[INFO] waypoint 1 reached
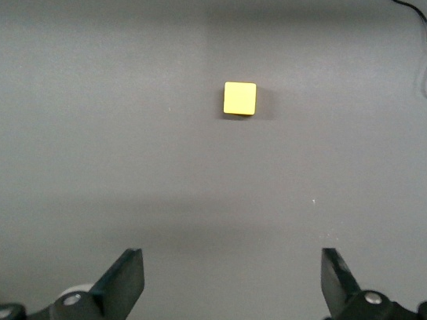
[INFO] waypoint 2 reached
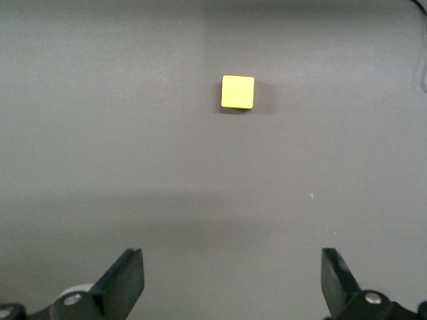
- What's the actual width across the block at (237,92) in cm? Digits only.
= 5.2
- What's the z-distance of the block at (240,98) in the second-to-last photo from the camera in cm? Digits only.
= 49.2
